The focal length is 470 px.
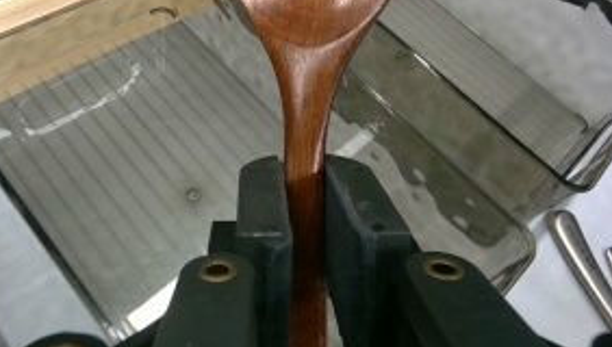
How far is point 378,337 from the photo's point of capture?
0.072 meters

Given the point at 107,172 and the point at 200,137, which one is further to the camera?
the point at 200,137

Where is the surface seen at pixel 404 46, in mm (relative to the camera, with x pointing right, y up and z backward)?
(51, 66, -248)

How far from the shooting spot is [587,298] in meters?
0.292

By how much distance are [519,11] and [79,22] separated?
30.2 centimetres

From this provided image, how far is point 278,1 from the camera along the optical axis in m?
0.083

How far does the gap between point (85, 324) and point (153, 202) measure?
68 mm

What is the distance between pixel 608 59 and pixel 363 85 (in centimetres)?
20.4

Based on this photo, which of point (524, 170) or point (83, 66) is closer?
point (524, 170)

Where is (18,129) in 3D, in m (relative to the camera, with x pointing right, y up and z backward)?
(-0.159, 0.025, -0.246)

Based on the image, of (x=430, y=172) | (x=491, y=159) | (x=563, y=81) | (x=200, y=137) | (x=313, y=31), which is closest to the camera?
(x=313, y=31)

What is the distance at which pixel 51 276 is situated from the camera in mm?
218

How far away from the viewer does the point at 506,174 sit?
246 mm

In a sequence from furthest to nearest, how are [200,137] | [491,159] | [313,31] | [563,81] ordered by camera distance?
[563,81], [200,137], [491,159], [313,31]

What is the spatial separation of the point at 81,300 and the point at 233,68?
0.545 ft

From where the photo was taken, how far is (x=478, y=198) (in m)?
0.213

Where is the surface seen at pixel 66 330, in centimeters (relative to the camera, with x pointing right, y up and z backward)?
(-11.1, -7.3, -20.9)

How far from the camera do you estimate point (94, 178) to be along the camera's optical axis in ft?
0.802

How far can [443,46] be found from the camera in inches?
14.45

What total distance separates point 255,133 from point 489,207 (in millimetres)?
138

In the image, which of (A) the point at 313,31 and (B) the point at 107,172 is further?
(B) the point at 107,172

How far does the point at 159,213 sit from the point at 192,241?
23 millimetres

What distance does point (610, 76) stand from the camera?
0.334 metres
